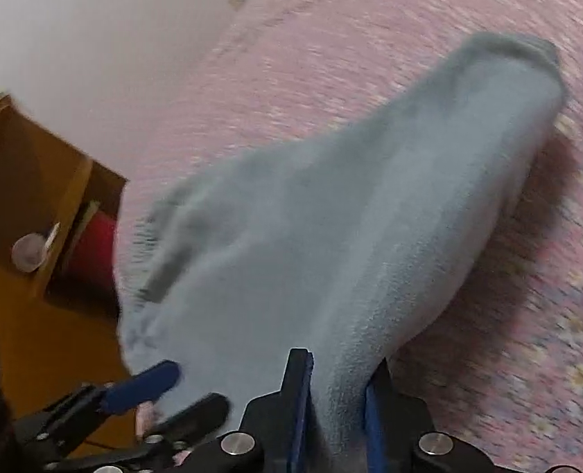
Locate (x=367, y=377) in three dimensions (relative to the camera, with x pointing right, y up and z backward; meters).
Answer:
(0.019, -0.036, -0.103)

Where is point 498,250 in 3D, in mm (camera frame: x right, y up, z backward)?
(85, -5, -161)

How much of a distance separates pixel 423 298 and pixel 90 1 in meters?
1.565

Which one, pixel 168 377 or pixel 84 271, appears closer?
pixel 168 377

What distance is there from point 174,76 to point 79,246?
77.4 centimetres

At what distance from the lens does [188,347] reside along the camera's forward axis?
11.10 inches

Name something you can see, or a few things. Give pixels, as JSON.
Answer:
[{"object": "pants", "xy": [333, 258]}]

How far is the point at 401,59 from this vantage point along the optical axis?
0.853 ft

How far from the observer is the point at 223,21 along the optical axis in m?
1.603

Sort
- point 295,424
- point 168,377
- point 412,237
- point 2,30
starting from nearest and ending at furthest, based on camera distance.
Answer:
point 295,424
point 412,237
point 168,377
point 2,30

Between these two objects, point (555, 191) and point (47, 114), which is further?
point (47, 114)

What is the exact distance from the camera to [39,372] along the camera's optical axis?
2.826ft

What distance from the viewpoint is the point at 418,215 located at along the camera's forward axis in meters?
0.125

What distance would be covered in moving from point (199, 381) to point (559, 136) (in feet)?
0.818

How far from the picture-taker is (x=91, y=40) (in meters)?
1.253

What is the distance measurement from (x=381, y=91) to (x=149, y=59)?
1425mm

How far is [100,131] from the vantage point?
53.83 inches

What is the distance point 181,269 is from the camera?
12.32 inches
